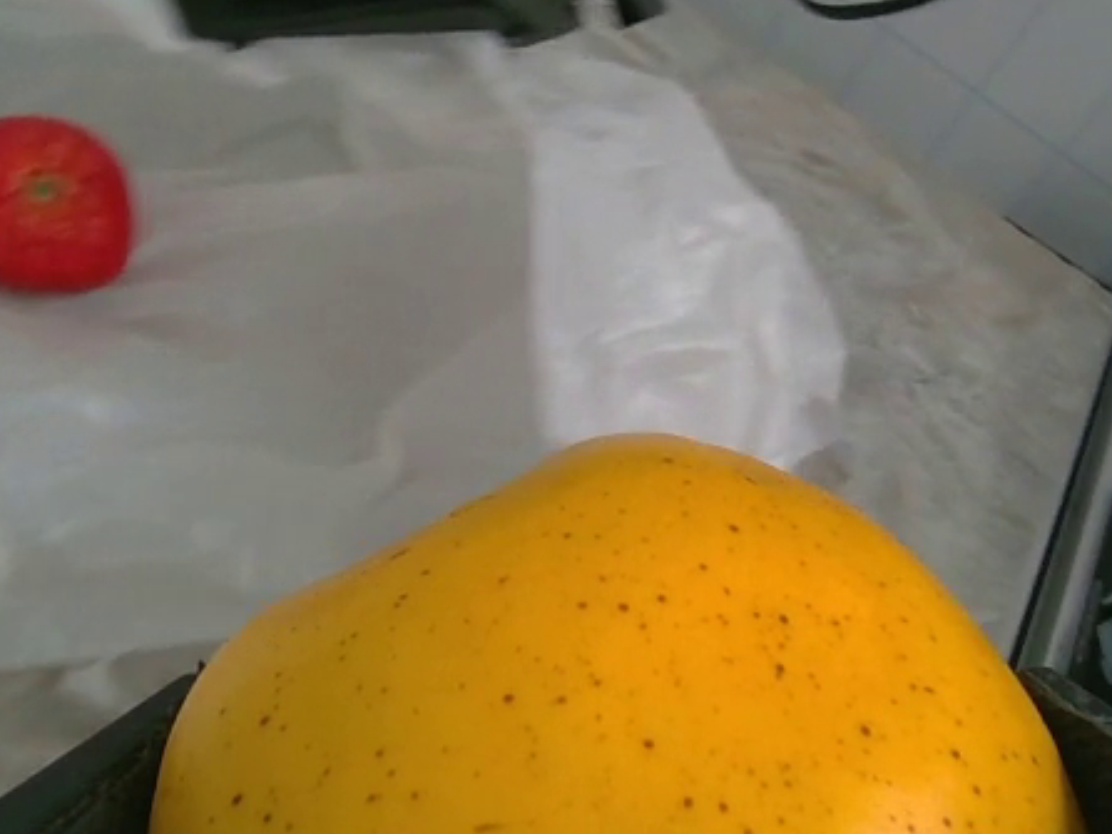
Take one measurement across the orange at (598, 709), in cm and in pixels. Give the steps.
Real size ≈ 7.0 cm
Edge pixels: (182, 709), (1036, 709)
Apparent size = 1036 - 182 = 854 px
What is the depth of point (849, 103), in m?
0.653
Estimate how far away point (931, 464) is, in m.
0.430
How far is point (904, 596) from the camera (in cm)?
8.2
